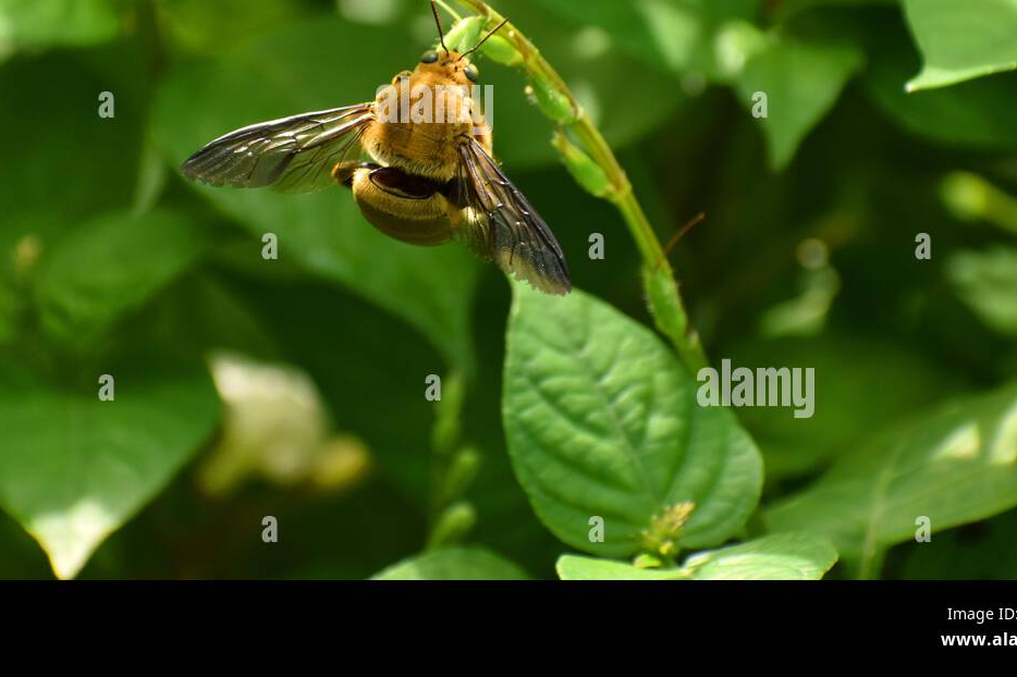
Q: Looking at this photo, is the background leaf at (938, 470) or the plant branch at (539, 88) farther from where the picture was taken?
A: Measured from the camera, the farther of the background leaf at (938, 470) and the plant branch at (539, 88) is the background leaf.
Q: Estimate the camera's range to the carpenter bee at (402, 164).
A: In camera coordinates, the carpenter bee at (402, 164) has a depth of 19.6 cm.
